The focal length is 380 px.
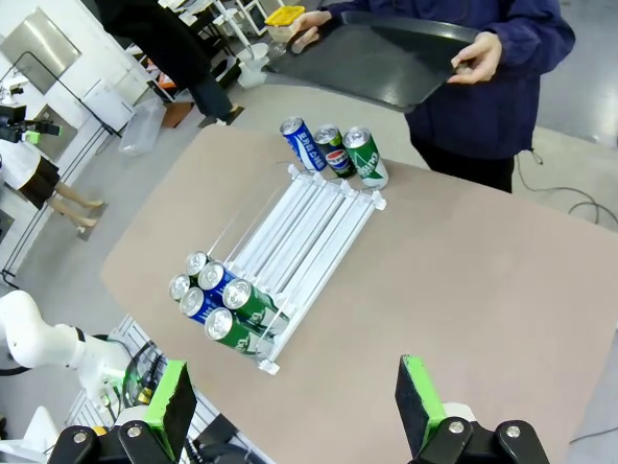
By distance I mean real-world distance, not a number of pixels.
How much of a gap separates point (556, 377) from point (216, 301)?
0.554m

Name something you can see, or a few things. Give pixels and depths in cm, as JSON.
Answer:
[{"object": "rack", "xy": [303, 232], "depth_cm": 75.7}]

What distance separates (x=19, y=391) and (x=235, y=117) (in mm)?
3059

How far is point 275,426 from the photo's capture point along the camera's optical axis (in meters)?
0.579

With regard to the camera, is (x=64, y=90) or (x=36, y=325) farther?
(x=64, y=90)

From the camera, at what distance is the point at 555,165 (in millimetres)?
1508

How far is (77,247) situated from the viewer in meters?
2.960

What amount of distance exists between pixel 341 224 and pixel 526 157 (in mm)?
1362

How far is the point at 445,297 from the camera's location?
1.885 feet

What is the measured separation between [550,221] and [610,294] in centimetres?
16.2

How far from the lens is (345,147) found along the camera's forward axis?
724 mm

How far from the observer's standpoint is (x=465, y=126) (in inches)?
29.48

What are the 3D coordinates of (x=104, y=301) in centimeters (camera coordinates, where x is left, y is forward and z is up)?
(143.2, 238.5, -47.8)

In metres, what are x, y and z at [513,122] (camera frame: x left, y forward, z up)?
(-0.425, 0.697, 0.230)

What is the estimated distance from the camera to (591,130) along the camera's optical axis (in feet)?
4.911

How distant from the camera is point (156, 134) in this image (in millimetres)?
3108

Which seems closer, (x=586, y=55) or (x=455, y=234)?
(x=455, y=234)

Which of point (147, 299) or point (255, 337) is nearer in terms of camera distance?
point (255, 337)
